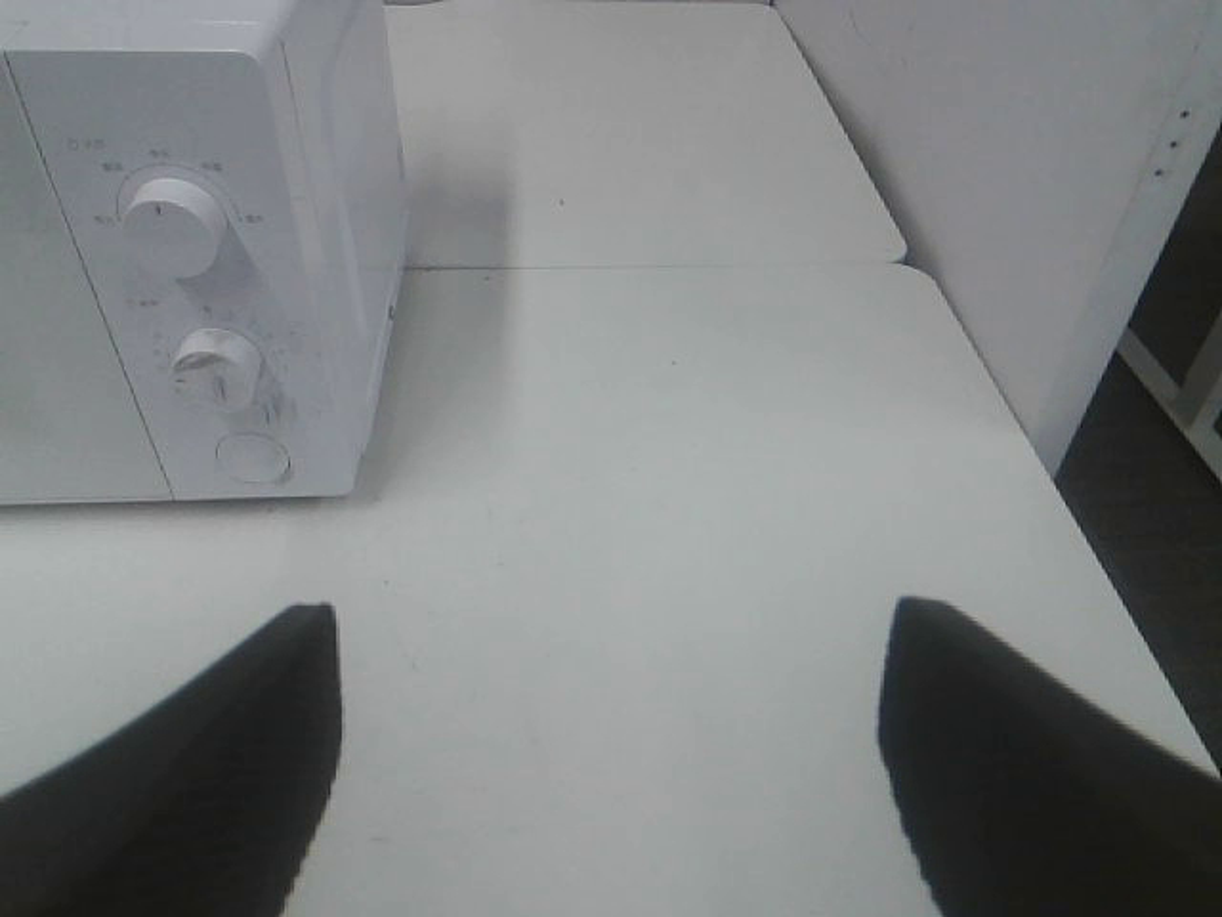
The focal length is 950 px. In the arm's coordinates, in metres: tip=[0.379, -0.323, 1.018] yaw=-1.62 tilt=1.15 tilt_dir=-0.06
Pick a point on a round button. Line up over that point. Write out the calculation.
Round button: pixel (252, 457)
Where the gripper would land: below the image
Error right in the image ≈ -0.165 m
Error up in the image ≈ 0.270 m
Image right, in the arm's axes = (cos(yaw), sin(yaw)) = (cos(-1.62), sin(-1.62)) = (-0.049, -0.999)
Image up, in the arm's axes = (-sin(yaw), cos(yaw)) = (0.999, -0.049)
Move = error right × image right + error up × image up = -0.165 × (-0.049, -0.999) + 0.270 × (0.999, -0.049) = (0.278, 0.152) m
Goal = tip + move = (0.379, -0.323) + (0.278, 0.152) = (0.657, -0.171) m
Distance to move = √(0.278² + 0.152²) = 0.317 m
Lined up to begin with (within 0.02 m)? 0.317 ≥ 0.02, so no
